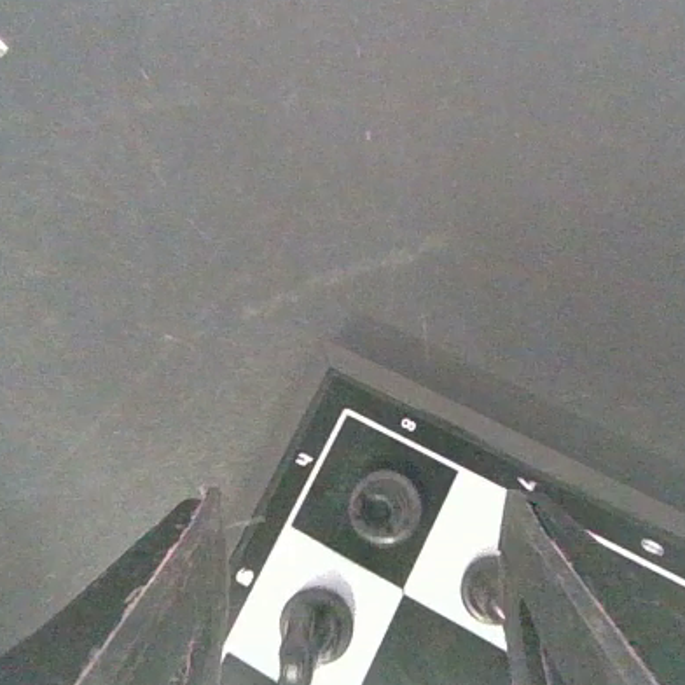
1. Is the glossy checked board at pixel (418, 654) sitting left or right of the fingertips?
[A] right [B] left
A
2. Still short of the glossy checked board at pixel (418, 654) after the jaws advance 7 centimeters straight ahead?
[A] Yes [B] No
B
